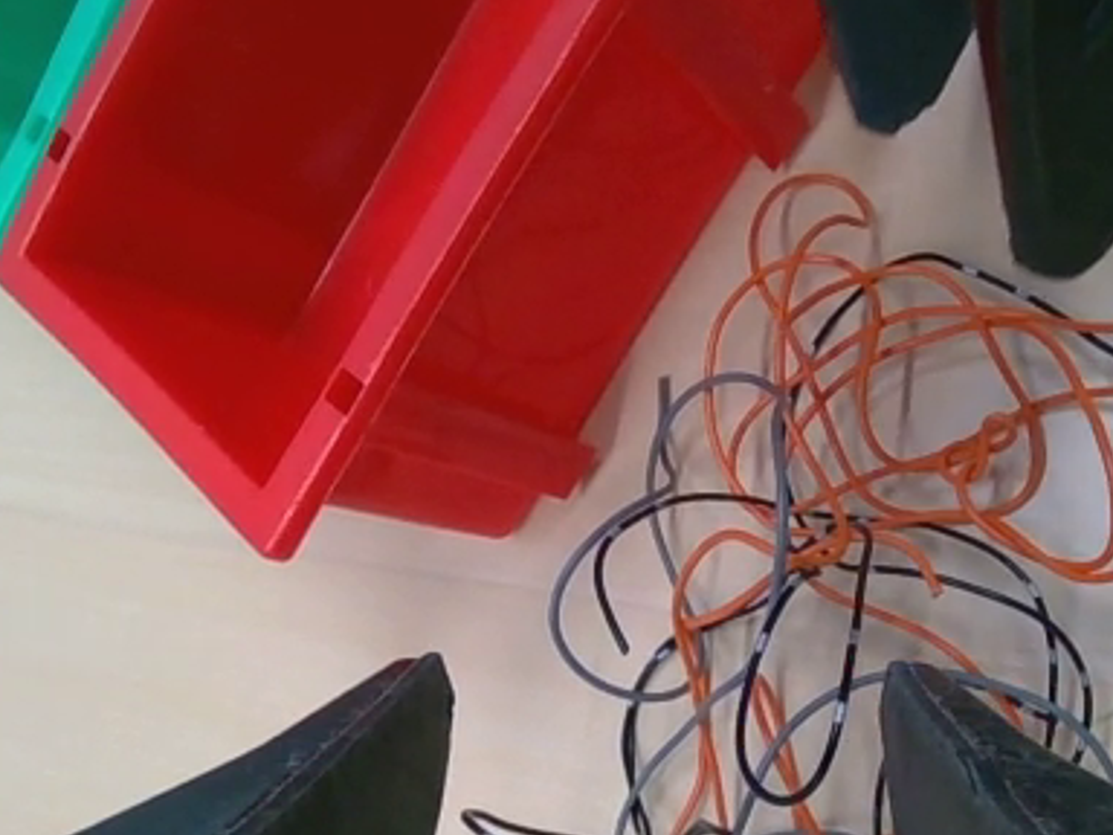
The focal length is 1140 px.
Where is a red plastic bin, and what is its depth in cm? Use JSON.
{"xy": [418, 111], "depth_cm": 30.5}
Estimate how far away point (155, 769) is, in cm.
33.1
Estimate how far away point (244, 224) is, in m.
0.288
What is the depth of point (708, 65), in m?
0.220
